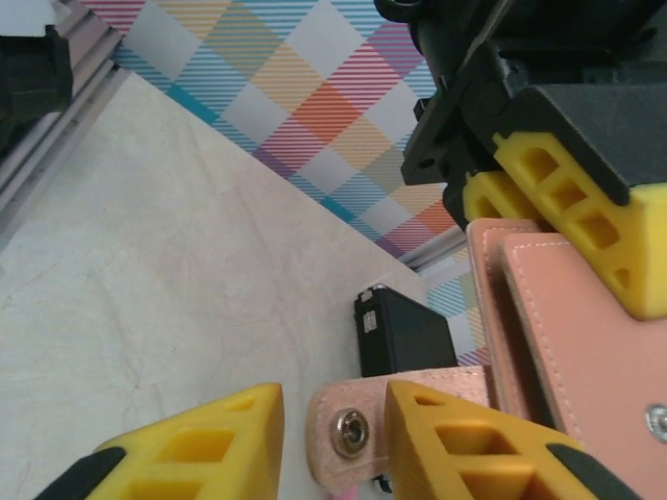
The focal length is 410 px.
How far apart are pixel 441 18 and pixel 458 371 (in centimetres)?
12.2

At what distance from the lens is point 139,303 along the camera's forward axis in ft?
1.40

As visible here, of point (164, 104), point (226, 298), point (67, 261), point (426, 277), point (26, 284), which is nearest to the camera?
point (26, 284)

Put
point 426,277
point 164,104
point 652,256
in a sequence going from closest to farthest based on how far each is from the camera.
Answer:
point 652,256, point 164,104, point 426,277

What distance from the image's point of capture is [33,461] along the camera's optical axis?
0.31m

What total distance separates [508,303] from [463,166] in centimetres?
5.4

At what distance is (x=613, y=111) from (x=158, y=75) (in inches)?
27.42

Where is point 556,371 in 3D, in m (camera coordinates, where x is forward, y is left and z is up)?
(0.097, -0.054, -0.029)

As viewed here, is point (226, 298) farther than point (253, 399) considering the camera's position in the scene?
Yes

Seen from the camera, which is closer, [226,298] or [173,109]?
[226,298]

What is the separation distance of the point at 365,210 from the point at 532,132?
77.3cm

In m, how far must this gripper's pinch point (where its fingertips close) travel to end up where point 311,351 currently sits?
0.49

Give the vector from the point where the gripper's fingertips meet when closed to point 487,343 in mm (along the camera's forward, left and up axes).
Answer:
(19, -42, 10)

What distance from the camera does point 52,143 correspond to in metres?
0.44

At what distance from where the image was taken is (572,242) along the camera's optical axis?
0.371 feet

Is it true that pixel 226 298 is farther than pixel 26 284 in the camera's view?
Yes

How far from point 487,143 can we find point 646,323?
66 mm

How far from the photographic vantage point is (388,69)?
2.107 ft

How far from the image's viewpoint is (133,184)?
49.4cm

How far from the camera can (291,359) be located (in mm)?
542

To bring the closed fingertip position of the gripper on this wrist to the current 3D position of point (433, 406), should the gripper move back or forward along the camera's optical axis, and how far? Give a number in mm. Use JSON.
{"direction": "back", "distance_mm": 17}

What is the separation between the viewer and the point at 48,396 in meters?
0.33

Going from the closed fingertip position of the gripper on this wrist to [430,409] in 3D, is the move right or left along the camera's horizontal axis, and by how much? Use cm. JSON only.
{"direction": "right", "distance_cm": 1.7}

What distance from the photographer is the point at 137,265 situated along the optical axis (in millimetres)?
447

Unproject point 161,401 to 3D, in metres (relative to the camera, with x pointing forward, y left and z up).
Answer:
(0.395, 0.163, -0.146)

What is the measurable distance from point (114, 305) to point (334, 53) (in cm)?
47.4

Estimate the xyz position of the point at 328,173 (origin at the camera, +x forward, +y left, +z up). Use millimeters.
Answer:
(805, 0, 153)
